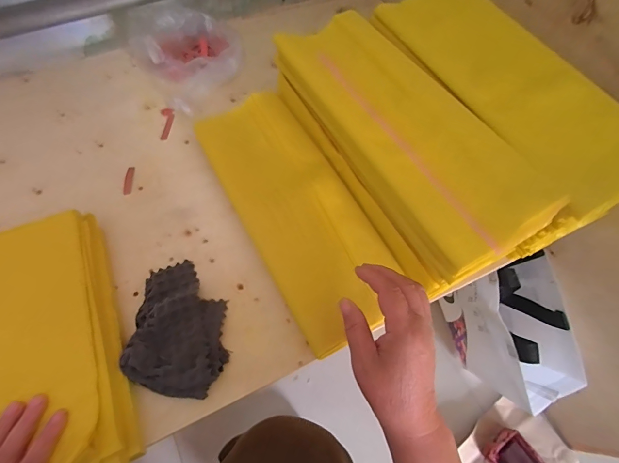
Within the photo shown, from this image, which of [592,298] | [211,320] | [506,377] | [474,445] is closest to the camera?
[211,320]

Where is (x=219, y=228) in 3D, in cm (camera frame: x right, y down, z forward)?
(-12.0, -0.4, 46.2)

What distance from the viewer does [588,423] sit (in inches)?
25.43

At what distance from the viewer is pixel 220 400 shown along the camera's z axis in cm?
37.4

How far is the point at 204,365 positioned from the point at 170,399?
0.054 meters

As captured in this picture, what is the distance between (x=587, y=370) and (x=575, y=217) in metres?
0.388

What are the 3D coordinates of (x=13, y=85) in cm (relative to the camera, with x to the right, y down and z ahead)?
(-50.0, -24.7, 58.1)

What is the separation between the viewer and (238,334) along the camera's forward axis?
1.333ft

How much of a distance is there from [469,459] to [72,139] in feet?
3.118

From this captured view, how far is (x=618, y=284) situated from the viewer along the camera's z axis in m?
0.495

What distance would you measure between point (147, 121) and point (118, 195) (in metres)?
0.144

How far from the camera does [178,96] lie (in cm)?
55.3

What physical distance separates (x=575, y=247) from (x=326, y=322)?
440 millimetres

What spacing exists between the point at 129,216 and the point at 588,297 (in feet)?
2.276

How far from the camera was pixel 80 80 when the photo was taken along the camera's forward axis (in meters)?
0.591

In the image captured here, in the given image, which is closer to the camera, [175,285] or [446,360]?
[175,285]

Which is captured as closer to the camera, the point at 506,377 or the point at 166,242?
the point at 166,242

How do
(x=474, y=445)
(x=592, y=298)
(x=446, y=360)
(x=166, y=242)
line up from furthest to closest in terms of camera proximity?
(x=446, y=360)
(x=474, y=445)
(x=592, y=298)
(x=166, y=242)

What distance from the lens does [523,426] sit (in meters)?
0.756

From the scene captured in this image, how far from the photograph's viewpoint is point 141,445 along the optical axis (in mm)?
343

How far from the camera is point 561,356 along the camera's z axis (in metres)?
0.607

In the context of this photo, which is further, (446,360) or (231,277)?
(446,360)

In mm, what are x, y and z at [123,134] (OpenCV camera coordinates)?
(-295, -154, 545)
